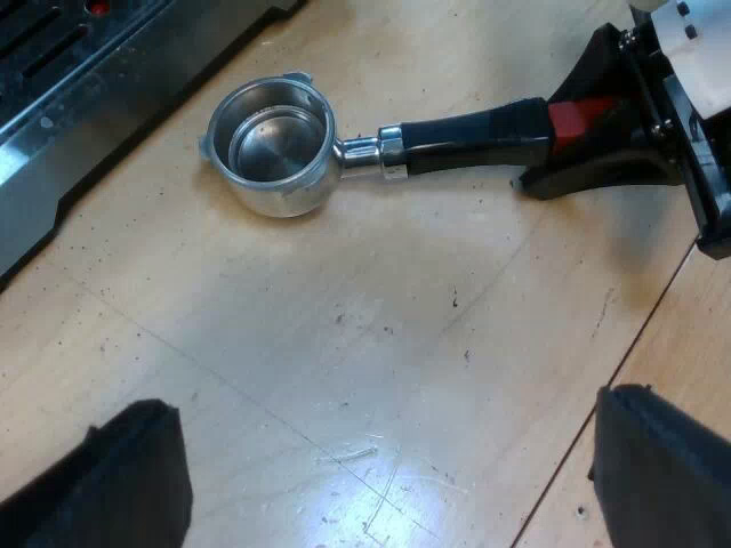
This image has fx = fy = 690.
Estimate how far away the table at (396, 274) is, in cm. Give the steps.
Actual size ≈ 31.6 cm
Opposite edges: (21, 274), (671, 274)
Size in pixels = 671 - 21 = 650 px
Distance from the camera = focal length × actual size / size in pixels = 690 × 31.6 / 650 = 33.5 cm
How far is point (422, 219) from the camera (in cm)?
35.5
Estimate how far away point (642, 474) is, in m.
0.103
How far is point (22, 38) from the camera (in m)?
0.301
